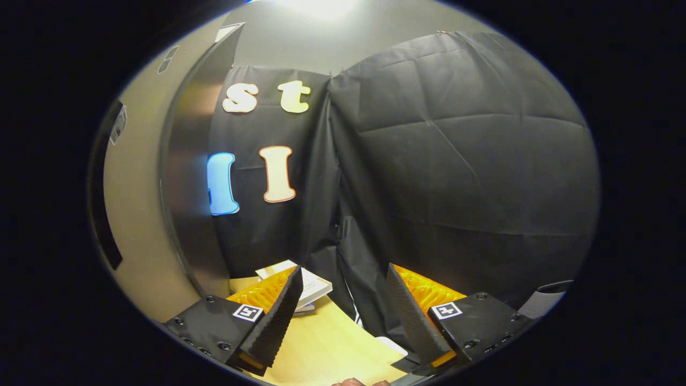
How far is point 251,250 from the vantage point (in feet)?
2.179

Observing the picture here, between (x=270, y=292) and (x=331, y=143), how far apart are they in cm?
87.5

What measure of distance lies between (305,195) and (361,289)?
637mm

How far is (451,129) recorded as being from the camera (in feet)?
1.327

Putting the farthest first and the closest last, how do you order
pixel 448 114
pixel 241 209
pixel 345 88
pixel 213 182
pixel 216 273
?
pixel 345 88 > pixel 241 209 > pixel 213 182 > pixel 448 114 > pixel 216 273

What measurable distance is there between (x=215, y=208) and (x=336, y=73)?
117.0cm

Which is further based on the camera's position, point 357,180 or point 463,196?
point 357,180

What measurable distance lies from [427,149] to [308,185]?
59.5cm

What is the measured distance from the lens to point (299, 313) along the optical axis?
1.429 feet

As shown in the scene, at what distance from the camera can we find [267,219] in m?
0.718

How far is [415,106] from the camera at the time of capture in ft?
1.579

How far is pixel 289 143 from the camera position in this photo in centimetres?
78.2

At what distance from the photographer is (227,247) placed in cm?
59.3

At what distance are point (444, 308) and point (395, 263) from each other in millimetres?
648

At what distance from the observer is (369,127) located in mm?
642

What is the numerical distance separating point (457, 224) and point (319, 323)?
558mm

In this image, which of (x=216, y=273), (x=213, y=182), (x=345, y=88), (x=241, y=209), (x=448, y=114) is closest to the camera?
(x=216, y=273)

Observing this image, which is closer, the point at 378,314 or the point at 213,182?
the point at 213,182

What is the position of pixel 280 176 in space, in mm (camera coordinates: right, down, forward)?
(-296, -107, 755)

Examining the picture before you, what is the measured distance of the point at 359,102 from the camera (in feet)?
2.242

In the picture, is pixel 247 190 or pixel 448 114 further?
pixel 247 190

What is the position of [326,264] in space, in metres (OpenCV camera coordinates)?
(-0.091, 0.409, 0.839)

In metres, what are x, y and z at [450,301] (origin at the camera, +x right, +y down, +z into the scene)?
(0.066, 0.074, 0.070)
